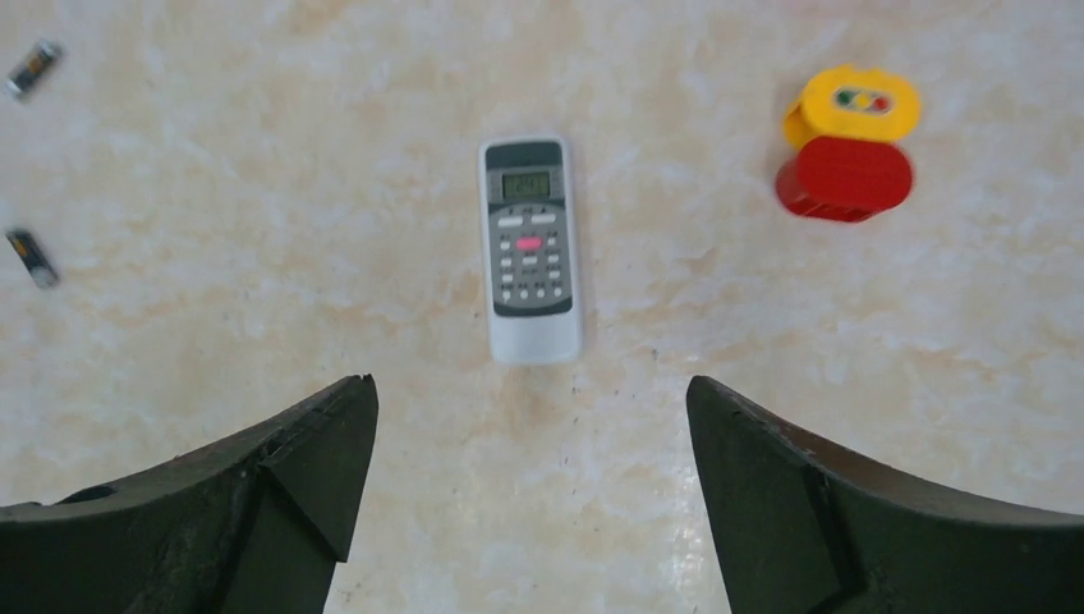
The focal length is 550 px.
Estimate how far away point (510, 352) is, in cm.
31.6
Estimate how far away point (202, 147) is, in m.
0.350
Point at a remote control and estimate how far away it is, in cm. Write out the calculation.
Pixel: (524, 178)
Opposite edges: (522, 137), (538, 364)
Size in pixels = sqrt((538 - 522)^2 + (364 - 137)^2) = 228 px
Physical size ≈ 13.3 cm
Distance from the camera = focal length * physical size / size in pixels = 550 * 13.3 / 228 = 32.1 cm
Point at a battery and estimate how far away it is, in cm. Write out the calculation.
Pixel: (24, 243)
Opposite edges: (15, 229), (51, 286)
Size in pixels = sqrt((51 - 15)^2 + (286 - 229)^2) = 67 px
Physical size ≈ 4.3 cm
Distance from the camera = focal length * physical size / size in pixels = 550 * 4.3 / 67 = 35.3 cm
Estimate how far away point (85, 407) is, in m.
0.341
